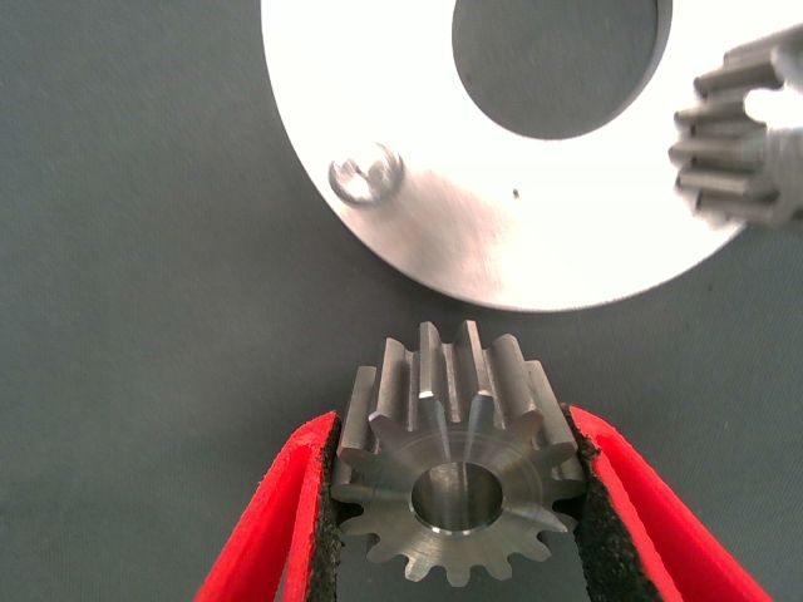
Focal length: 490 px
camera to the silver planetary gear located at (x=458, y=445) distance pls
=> approx. 7.6 cm
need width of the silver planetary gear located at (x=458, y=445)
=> approx. 4.1 cm
